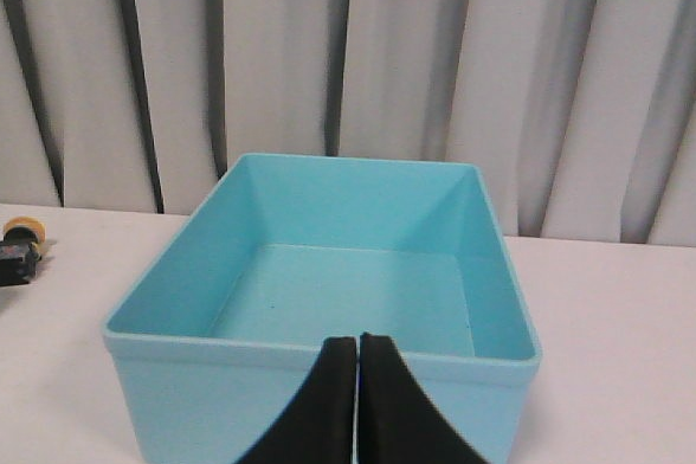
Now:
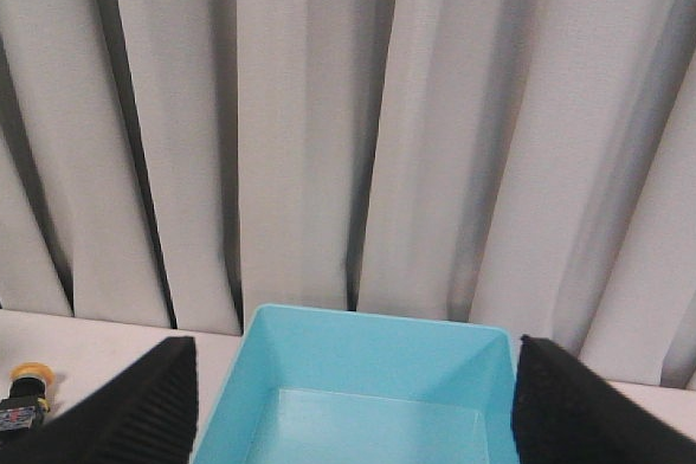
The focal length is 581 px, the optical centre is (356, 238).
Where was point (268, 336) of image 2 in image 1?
[252, 187]
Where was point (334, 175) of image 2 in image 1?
[311, 29]
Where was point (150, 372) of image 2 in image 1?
on the gripper
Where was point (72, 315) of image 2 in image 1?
[62, 205]
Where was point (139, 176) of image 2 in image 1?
[129, 47]
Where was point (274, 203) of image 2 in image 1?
[256, 57]
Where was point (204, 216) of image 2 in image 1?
[190, 79]
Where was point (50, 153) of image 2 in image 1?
[46, 19]
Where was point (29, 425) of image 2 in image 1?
[22, 257]
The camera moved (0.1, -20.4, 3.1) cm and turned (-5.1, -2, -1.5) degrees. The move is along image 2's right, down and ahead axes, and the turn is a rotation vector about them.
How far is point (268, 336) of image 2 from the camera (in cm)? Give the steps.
In image 1: (252, 187)
Lens distortion: small
With the camera's turn undone = (252, 187) rotated by (5.1, 2, 1.5) degrees = (274, 132)
Parallax in y = 132 - 336 = -204 px
Pixels from centre = 132 - 238 = -106 px
Depth = (focal length * move down - pixels from centre * move ahead) / parallax = (581 * (-20.4) - (-106) * 3.1) / (-204) = (-11852.4 - (-328.6)) / (-204) = -11523.8 / (-204) = 56.5 cm
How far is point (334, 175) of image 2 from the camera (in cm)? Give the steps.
In image 1: (311, 29)
Lens distortion: small
With the camera's turn undone = (311, 29) rotated by (5.1, 2, 1.5) degrees = (336, -32)
Parallax in y = -32 - 175 = -207 px
Pixels from centre = -32 - 238 = -270 px
Depth = (focal length * move down - pixels from centre * move ahead) / parallax = (581 * (-20.4) - (-270) * 3.1) / (-207) = (-11852.4 - (-837)) / (-207) = -11015.4 / (-207) = 53.2 cm
